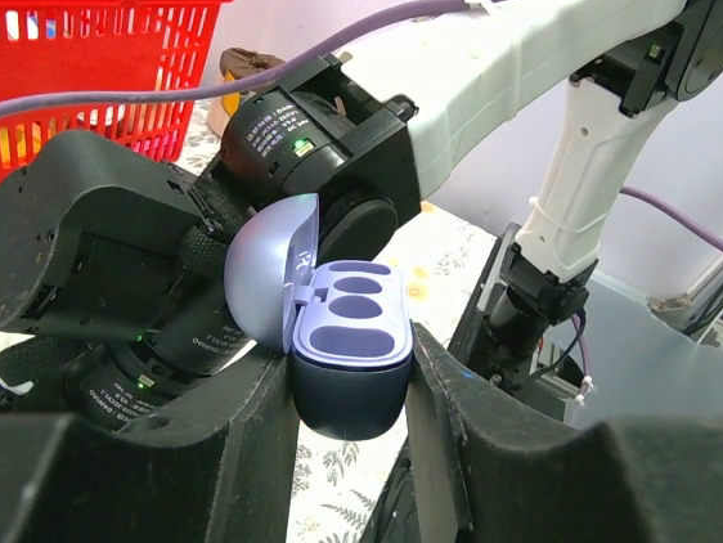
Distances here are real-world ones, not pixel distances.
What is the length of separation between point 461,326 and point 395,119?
43.2 centimetres

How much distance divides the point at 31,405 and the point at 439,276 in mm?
509

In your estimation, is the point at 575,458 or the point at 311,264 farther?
the point at 311,264

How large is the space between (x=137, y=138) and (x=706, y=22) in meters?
0.541

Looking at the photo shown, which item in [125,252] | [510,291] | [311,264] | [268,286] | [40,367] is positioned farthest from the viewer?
[510,291]

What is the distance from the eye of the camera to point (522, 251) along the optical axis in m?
0.499

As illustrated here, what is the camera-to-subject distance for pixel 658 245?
29.73 inches

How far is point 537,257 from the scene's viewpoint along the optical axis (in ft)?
1.593

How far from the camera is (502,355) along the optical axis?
1.843ft

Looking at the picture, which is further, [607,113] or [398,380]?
[607,113]

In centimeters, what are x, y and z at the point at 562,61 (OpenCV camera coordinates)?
(9.8, -10.3, 24.5)

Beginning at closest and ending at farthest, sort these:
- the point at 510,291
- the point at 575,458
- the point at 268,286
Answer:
1. the point at 575,458
2. the point at 268,286
3. the point at 510,291

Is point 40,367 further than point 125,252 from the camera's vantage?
Yes

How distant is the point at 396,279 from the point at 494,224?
73.9cm

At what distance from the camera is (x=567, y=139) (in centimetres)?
38.4

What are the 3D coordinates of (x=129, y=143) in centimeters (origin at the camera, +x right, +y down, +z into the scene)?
(-26.5, -14.6, 57.1)

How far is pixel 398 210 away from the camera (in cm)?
22.3

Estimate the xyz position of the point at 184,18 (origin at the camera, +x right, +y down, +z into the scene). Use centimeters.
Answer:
(-18.5, -26.4, 52.0)

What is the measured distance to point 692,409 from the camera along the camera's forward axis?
612 millimetres

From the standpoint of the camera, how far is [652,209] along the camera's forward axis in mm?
733

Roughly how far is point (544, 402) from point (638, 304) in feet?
1.115

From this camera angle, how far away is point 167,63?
54.1cm

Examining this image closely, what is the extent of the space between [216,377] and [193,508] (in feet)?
0.143
